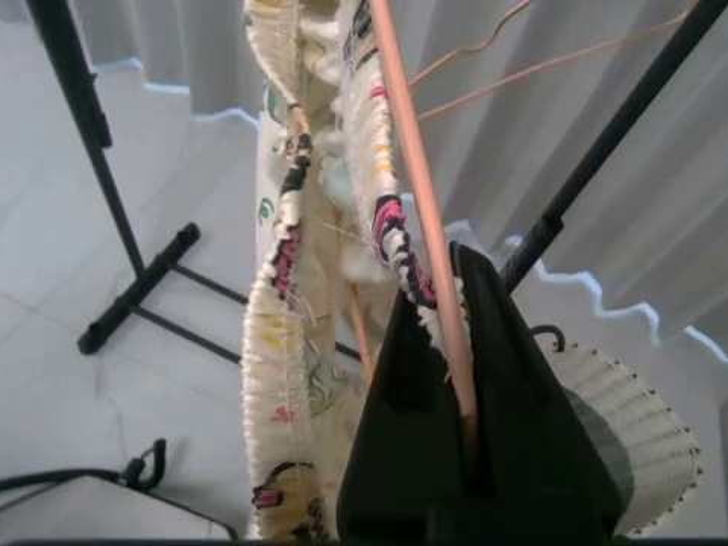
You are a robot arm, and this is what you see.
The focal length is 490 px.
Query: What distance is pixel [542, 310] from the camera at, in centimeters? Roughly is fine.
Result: Roughly 141 centimeters from the viewpoint.
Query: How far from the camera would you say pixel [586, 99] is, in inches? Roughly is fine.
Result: I'd say 40 inches.
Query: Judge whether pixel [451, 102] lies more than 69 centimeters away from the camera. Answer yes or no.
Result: yes
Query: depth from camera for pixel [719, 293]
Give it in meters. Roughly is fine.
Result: Roughly 1.27 meters.
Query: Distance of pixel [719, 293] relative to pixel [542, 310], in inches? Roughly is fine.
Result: Roughly 19 inches.
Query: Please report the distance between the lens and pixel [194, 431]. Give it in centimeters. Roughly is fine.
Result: It's about 108 centimeters away.
